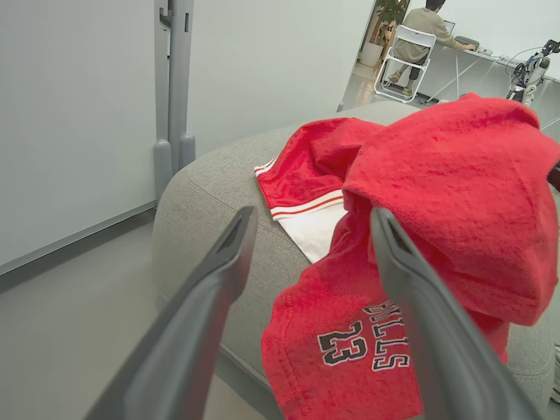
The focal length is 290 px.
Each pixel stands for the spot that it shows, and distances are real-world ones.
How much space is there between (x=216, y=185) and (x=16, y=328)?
455 millimetres

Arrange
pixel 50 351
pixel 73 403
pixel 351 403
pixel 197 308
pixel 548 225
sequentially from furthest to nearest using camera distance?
pixel 50 351 > pixel 73 403 > pixel 351 403 > pixel 548 225 > pixel 197 308

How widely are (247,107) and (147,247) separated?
1.570 ft

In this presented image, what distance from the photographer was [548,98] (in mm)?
2568

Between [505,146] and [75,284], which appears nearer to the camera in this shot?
[505,146]

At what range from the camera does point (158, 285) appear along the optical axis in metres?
0.488

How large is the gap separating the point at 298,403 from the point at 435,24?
3701 mm

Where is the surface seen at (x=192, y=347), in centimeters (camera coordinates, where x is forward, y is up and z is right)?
(6.4, -3.0, -1.9)

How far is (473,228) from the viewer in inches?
5.12

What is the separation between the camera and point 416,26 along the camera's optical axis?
9.152 ft

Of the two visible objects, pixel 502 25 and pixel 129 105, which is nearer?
pixel 129 105

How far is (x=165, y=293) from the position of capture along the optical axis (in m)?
0.478

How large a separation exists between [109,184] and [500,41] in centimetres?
396.0

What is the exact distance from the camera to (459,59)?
3152 mm

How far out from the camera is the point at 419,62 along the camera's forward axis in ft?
9.673

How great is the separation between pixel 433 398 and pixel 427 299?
0.020 m

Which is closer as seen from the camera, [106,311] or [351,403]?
[351,403]

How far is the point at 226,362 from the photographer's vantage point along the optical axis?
53.2 centimetres

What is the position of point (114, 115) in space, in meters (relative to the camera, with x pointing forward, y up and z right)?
(0.553, 0.179, -0.312)

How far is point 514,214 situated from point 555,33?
3.865 meters

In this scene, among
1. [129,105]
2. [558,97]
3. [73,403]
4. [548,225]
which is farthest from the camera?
[558,97]

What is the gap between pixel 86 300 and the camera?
57.7 cm

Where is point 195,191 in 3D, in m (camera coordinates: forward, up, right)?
(0.398, 0.026, -0.114)
